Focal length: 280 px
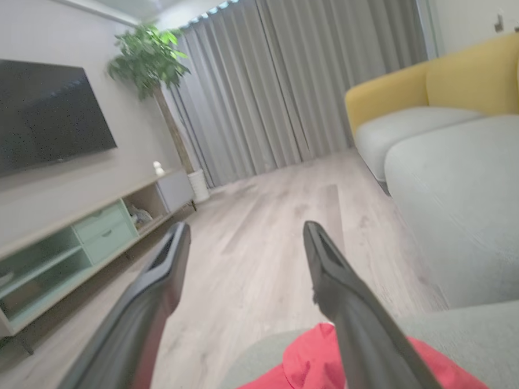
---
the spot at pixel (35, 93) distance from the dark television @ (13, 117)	0.28 meters
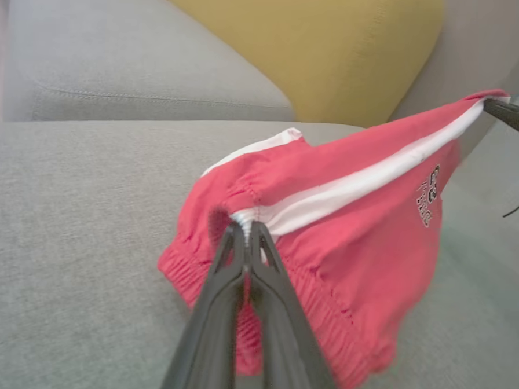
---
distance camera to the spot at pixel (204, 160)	0.28 meters
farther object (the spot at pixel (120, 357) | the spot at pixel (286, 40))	The spot at pixel (286, 40)
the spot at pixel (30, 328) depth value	0.12 meters
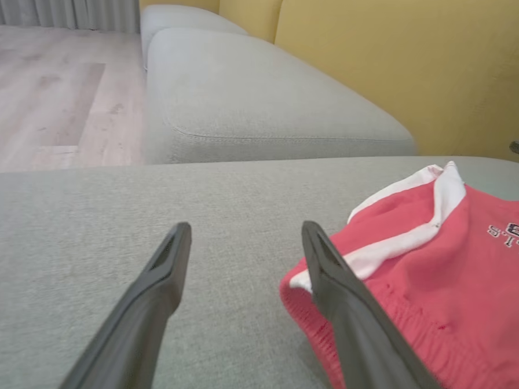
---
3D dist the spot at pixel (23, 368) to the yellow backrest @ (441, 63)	0.83 meters
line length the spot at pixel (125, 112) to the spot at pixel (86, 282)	1.33 meters
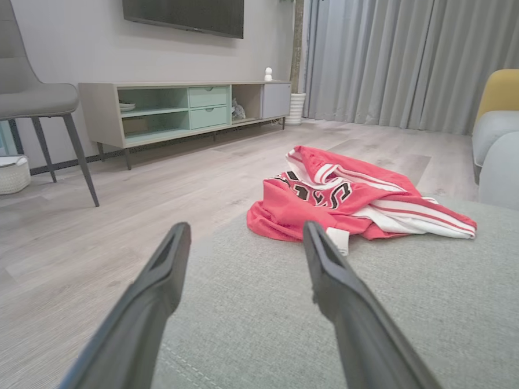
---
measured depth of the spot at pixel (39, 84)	1.25 meters
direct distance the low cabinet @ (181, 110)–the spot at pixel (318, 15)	2.74 meters
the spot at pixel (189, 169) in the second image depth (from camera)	0.26 meters
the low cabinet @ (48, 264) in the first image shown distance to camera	1.47 meters
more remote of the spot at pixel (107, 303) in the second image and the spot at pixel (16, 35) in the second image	The spot at pixel (16, 35) in the second image
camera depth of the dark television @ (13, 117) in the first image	1.68 meters
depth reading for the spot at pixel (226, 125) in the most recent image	2.37 meters
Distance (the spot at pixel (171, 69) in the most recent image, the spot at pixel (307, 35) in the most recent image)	2.39 meters
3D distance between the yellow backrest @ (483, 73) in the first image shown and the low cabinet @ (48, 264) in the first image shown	2.56 meters
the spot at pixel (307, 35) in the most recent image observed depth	3.85 meters
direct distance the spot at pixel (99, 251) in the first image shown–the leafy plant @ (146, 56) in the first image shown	2.01 meters
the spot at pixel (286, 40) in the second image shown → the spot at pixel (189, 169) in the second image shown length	0.66 meters
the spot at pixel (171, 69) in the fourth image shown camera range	2.22 meters
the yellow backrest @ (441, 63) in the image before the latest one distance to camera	0.65 meters
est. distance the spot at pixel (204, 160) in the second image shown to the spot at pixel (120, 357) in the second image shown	0.19 meters
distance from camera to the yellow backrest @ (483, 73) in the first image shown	1.52 meters
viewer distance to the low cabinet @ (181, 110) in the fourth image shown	2.00 meters
